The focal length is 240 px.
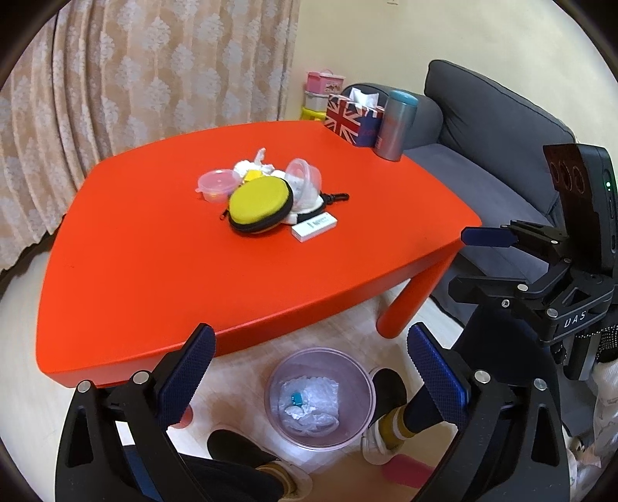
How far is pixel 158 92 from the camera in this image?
0.703 meters

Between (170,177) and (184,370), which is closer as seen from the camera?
(184,370)

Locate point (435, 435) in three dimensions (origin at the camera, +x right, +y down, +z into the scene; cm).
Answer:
(37.0, 51.8, 49.3)

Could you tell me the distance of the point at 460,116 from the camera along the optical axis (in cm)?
75.0

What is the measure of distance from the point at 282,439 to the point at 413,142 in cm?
101.8

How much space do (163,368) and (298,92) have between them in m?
1.724

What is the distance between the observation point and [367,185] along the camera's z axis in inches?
14.83

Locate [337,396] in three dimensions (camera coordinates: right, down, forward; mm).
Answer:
(65, 342, 532)

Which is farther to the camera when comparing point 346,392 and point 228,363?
point 228,363

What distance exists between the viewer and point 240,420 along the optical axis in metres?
0.486

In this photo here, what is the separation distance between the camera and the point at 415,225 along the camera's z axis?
32.1 centimetres

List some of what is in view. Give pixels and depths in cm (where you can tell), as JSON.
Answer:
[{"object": "red table", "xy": [153, 278], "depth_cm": 20.3}, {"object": "Union Jack tissue box", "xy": [350, 119], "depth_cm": 47.5}, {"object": "clear purple trash bin", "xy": [350, 434]}, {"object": "small teal block", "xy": [296, 398], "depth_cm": 51.5}, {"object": "white crumpled tissue", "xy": [247, 167], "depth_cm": 30.8}, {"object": "white box", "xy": [313, 227], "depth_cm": 27.2}]

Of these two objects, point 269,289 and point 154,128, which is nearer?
point 269,289

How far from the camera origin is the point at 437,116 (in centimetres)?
78.6

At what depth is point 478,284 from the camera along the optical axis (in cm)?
11.8

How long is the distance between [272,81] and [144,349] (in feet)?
4.837

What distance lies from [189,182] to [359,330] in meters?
0.622

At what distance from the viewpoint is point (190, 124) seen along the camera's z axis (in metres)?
0.970
